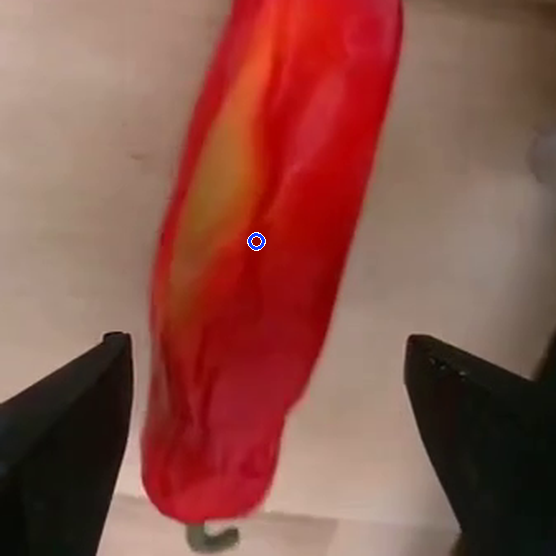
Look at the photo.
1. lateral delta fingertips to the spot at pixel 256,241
Left 0.5cm.
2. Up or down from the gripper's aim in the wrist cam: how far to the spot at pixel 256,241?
Up 2.7cm.
